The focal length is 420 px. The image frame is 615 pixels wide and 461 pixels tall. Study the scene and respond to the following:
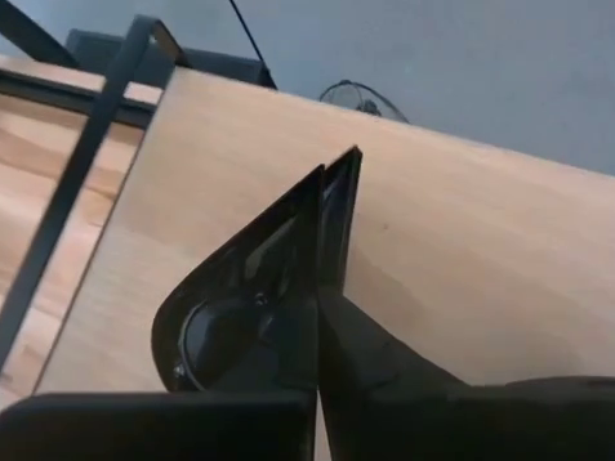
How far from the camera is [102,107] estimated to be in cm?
16.1

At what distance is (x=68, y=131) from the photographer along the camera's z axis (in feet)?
1.238

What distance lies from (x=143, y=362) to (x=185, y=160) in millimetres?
90

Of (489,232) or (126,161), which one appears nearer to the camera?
(489,232)

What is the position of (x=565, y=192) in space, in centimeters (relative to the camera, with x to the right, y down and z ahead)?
(9.3, -1.4, 15.9)

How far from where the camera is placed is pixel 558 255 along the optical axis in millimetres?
155

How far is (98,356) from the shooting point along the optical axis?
174 millimetres

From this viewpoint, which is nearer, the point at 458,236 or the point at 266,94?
the point at 458,236

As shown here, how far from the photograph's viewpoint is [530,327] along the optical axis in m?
0.152

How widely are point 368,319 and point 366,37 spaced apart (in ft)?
3.886

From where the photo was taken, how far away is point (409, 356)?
7.0 cm

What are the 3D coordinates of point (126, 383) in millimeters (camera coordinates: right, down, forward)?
(-76, 64, 170)

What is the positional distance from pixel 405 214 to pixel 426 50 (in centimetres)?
106.6

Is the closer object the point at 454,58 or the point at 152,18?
the point at 152,18

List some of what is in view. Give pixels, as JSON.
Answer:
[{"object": "black teardrop plate", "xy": [252, 301]}]

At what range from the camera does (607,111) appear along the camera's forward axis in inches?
39.39

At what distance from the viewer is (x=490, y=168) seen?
0.541 ft

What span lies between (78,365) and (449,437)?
0.180 m
